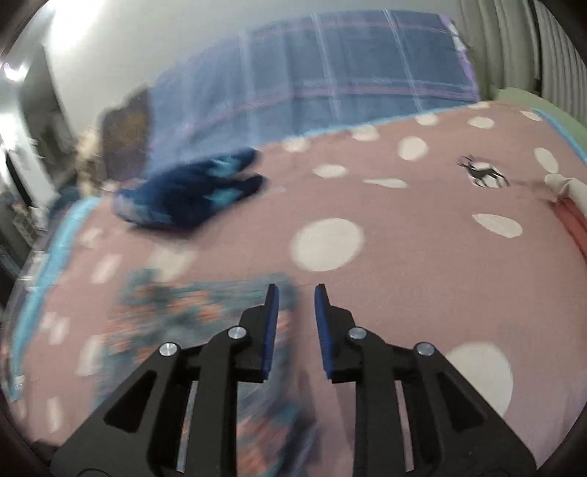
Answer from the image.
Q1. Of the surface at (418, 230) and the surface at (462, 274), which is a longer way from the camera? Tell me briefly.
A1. The surface at (418, 230), by depth.

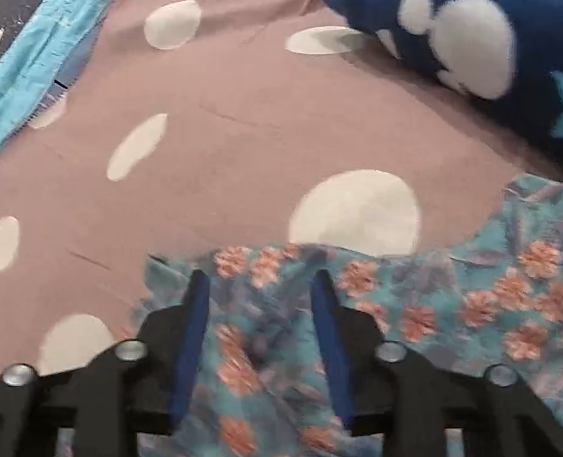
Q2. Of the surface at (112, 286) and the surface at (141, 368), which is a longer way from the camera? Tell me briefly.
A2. The surface at (112, 286), by depth.

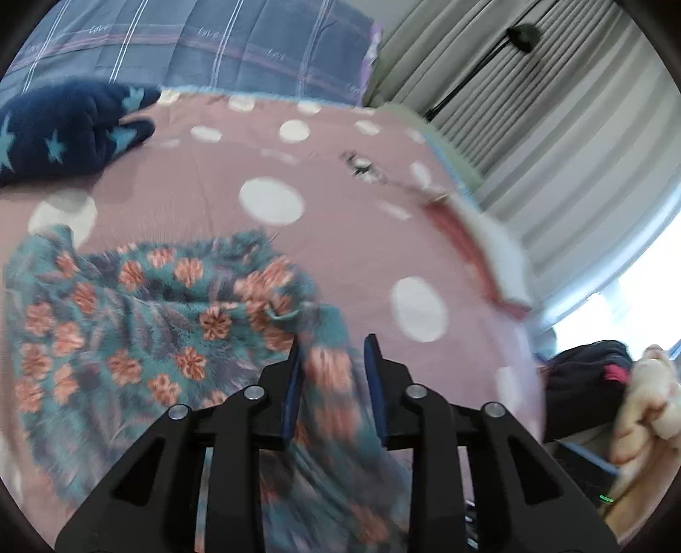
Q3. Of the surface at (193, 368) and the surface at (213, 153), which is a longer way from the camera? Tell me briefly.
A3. The surface at (213, 153), by depth.

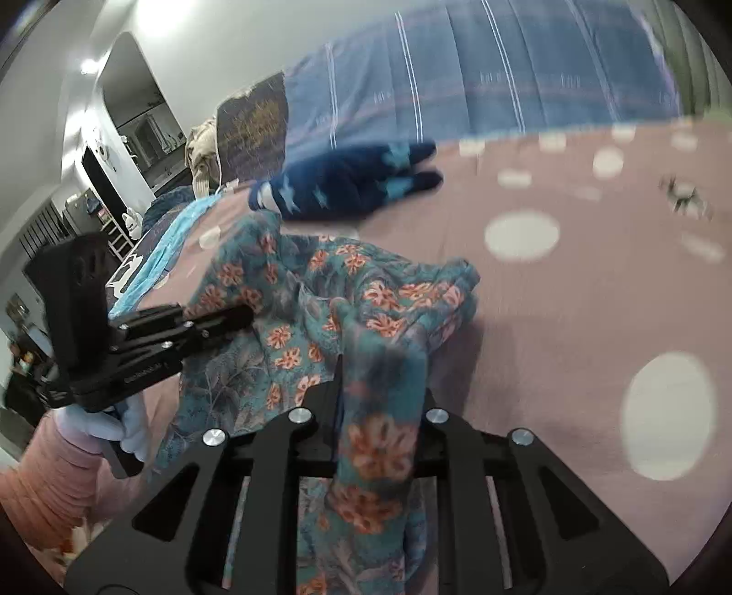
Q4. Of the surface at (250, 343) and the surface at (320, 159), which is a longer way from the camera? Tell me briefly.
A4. The surface at (320, 159), by depth.

